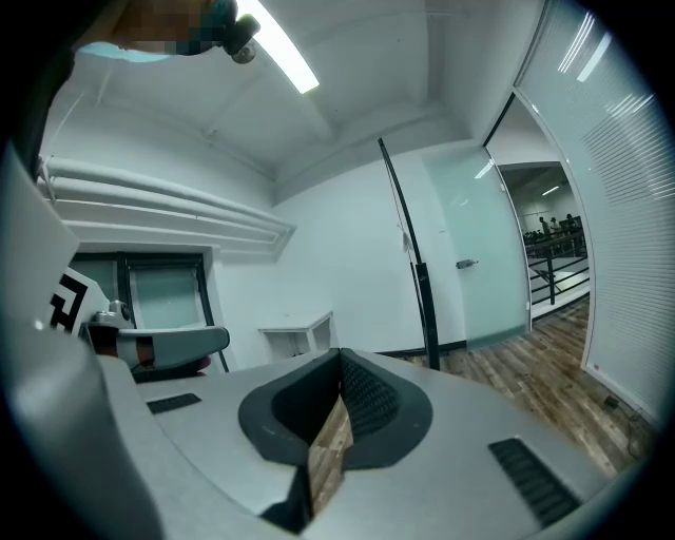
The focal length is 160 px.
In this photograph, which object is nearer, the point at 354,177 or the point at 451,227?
the point at 451,227

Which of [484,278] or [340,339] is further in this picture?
[340,339]

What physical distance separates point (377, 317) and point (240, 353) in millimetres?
1674

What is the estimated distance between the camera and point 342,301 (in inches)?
81.05

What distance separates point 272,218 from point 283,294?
117.6cm

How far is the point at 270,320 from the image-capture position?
6.887 ft

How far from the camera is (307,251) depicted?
7.298 feet

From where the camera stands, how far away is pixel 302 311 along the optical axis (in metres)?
2.301

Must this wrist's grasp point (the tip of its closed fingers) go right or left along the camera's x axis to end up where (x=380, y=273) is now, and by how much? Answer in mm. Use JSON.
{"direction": "right", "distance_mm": 494}

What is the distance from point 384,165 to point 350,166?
1.623ft

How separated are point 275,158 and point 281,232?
1.347 m

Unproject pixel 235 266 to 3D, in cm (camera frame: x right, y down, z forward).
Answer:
(-128.5, -5.5, 177.5)

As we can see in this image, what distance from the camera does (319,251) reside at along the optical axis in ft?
7.077

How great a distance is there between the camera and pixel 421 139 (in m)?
1.621

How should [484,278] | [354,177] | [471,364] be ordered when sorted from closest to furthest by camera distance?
[471,364] → [484,278] → [354,177]

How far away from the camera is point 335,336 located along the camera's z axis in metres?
2.119

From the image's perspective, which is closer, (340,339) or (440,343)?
(440,343)

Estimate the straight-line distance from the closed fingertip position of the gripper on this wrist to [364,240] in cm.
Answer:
188.6

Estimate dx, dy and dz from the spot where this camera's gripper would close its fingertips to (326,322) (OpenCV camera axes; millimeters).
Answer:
(-173, 665, 2046)

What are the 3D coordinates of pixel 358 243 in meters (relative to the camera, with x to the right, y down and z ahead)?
(0.232, -0.343, 1.951)

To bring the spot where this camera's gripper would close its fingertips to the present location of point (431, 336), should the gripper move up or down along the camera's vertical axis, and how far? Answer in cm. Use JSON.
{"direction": "down", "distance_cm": 19.3}

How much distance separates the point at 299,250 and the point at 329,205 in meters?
0.780

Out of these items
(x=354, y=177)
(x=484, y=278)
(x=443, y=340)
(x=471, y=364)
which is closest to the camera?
(x=471, y=364)

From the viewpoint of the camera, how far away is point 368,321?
1943 mm

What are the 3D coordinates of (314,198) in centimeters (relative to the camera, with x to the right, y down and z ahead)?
(-35.3, -103.7, 216.6)

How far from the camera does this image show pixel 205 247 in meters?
1.478

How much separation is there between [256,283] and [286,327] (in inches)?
31.32
